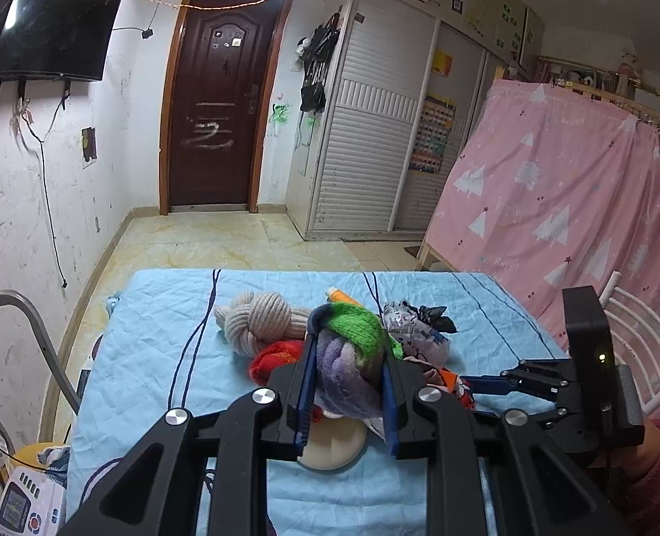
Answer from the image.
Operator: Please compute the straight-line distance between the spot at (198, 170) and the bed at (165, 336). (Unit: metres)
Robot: Roughly 2.367 metres in a straight line.
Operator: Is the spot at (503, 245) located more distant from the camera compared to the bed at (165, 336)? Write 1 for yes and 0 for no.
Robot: 1
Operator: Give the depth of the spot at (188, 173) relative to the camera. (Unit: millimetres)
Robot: About 2173 millimetres from the camera.
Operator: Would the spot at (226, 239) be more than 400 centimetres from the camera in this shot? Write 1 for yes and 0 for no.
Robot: 0
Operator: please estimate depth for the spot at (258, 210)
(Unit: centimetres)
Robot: It's 254.8 centimetres away.
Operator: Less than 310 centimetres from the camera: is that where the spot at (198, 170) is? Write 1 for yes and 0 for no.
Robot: 1
